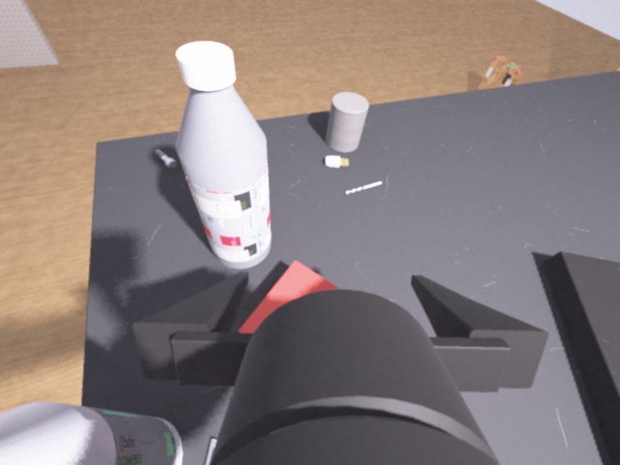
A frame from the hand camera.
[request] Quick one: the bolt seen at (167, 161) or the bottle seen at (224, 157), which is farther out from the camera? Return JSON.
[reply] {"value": "bolt"}
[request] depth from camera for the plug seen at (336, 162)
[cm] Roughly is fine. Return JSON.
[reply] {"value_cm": 40}
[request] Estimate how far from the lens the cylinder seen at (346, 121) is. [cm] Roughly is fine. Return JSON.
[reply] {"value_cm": 38}
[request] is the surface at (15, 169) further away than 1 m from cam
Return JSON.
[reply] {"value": true}
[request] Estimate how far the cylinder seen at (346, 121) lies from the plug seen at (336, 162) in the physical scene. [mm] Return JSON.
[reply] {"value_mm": 54}
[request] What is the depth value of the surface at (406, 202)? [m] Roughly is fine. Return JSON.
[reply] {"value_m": 0.38}
